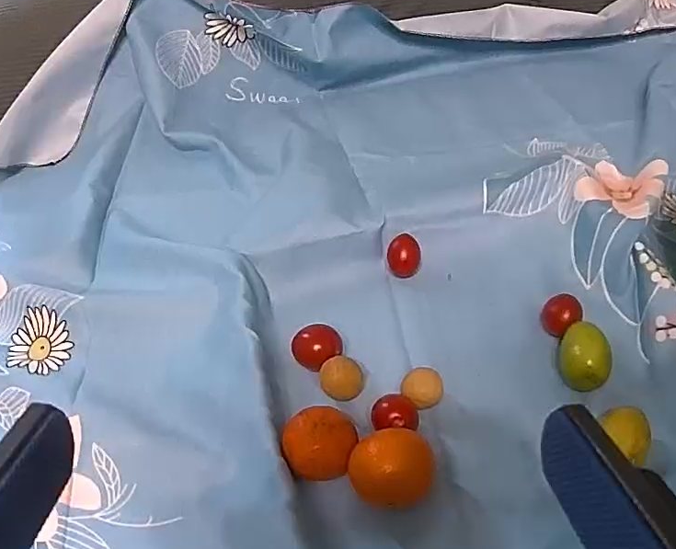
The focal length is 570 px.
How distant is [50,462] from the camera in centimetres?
9.4

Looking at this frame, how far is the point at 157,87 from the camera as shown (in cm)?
55.0

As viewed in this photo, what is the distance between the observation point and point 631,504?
7.6cm

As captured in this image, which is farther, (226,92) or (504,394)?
(226,92)

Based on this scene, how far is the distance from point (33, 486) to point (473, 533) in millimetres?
247

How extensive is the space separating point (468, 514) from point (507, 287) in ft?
0.569

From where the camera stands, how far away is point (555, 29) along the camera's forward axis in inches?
24.50

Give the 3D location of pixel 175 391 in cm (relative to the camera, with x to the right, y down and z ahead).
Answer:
(-10.4, 7.6, 34.7)

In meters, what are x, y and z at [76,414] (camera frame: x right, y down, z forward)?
(-0.168, 0.093, 0.331)

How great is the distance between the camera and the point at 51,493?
0.304 feet

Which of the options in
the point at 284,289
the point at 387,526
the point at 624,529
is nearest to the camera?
the point at 624,529

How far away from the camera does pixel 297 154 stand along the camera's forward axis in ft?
1.571

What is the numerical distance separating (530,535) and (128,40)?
1.934 ft

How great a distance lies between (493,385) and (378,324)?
0.298ft

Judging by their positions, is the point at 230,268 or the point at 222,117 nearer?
the point at 230,268

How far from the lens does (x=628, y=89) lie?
568 millimetres

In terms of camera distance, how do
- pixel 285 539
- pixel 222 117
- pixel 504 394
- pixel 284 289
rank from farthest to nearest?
1. pixel 222 117
2. pixel 284 289
3. pixel 504 394
4. pixel 285 539

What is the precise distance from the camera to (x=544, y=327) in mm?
364

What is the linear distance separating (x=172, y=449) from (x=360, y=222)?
209 millimetres

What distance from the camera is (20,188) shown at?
1.772 feet

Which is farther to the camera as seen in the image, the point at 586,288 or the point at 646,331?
the point at 586,288

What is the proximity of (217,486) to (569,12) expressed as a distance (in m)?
0.653

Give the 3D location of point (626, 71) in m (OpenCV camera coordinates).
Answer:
(0.359, -0.245, 0.598)
